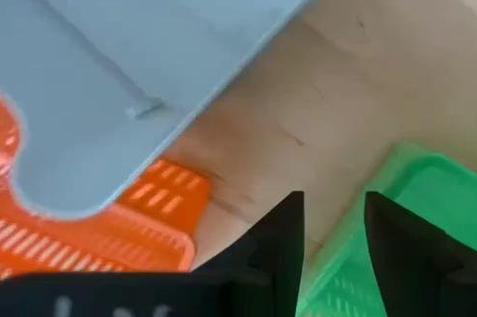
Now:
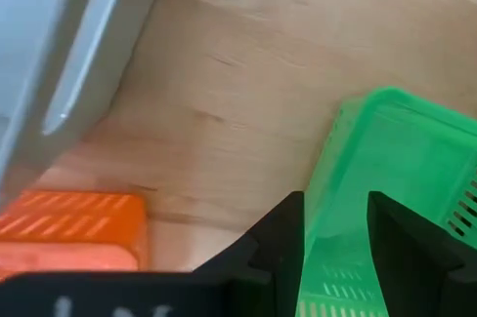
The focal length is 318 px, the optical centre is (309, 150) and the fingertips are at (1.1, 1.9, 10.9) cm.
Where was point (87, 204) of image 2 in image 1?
[167, 175]
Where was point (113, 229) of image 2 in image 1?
[182, 211]
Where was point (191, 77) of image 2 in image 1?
[289, 97]
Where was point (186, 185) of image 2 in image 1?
[248, 185]
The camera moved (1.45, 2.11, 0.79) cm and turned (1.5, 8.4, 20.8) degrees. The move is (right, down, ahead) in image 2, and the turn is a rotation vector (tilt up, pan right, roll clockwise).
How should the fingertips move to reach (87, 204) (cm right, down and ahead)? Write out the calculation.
In image 1: (167, 175)
Lens distortion: small
With the camera's turn undone = (167, 175) rotated by (-1.5, -8.4, -20.8) degrees = (129, 247)
Shift in y = 247 - 204 = 43 px
Pixels from centre = 247 - 150 = 97 px
Depth = (focal length * move down - pixels from centre * move ahead) / shift = (318 * 2.11 - 97 * 0.79) / 43 = (670.98 - 76.63) / 43 = 594.35 / 43 = 13.8 cm
Right of the camera: about -9.8 cm
Down from the camera: about 2.4 cm
Offset = (right, down, depth) - fingertips = (-9.8, 2.4, 13.8) - (1.1, 1.9, 10.9) = (-10.9, 0.5, 2.9) cm
Between the fingers? no
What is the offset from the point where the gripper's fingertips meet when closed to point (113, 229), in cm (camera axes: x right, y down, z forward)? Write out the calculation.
In image 1: (182, 211)
Lens distortion: small
With the camera's turn undone = (182, 211) rotated by (-1.5, -8.4, -20.8) degrees = (159, 277)
Shift in y = 277 - 229 = 48 px
Pixels from centre = 277 - 150 = 127 px
Depth = (focal length * move down - pixels from centre * move ahead) / shift = (318 * 2.11 - 127 * 0.79) / 48 = (670.98 - 100.33) / 48 = 570.65 / 48 = 11.9 cm
Right of the camera = (x - centre x) * depth / focal length = (113 - 309) * 11.9 / 318 = -7.3 cm
Down from the camera = (y - centre y) * depth / focal length = (229 - 150) * 11.9 / 318 = 3.0 cm
Offset = (right, down, depth) - fingertips = (-7.3, 3.0, 11.9) - (1.1, 1.9, 10.9) = (-8.4, 1.1, 1.0) cm
Between the fingers? no
